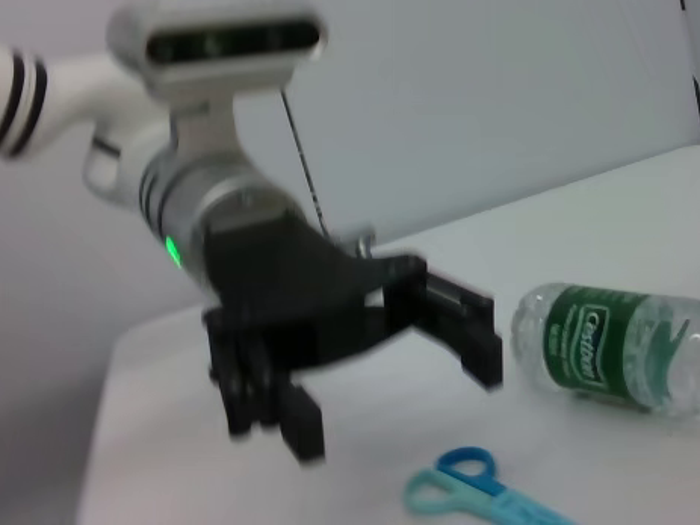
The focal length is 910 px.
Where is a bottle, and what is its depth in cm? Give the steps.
Pixel: (681, 357)
Opposite edges: (664, 412), (683, 299)
Apparent span = sqrt((683 - 664)^2 + (412 - 299)^2) = 115 px
Actual span ≈ 6.0 cm
Distance from the camera = focal length * actual span / apparent span = 910 * 6.0 / 115 = 47.5 cm
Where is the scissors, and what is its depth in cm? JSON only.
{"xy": [478, 495], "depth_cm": 45.9}
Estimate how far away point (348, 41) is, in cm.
85.8
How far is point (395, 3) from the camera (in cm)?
86.0
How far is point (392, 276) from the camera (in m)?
0.397
